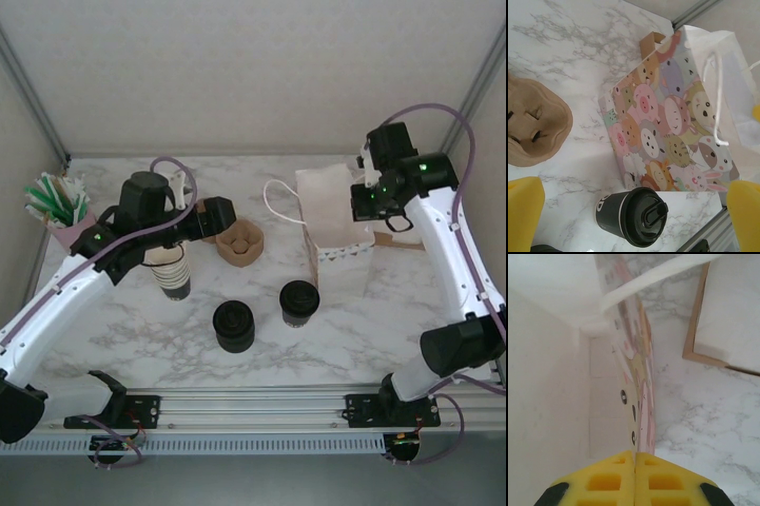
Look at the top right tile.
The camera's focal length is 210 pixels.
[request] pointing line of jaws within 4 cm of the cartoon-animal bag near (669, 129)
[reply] No.
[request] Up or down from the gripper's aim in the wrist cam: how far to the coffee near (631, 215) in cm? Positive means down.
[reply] +19.2
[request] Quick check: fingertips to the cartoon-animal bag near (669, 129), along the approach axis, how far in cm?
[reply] 18.2
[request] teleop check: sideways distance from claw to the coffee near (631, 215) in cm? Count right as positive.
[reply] -0.7
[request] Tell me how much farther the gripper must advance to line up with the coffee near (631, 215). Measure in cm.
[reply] 12.8
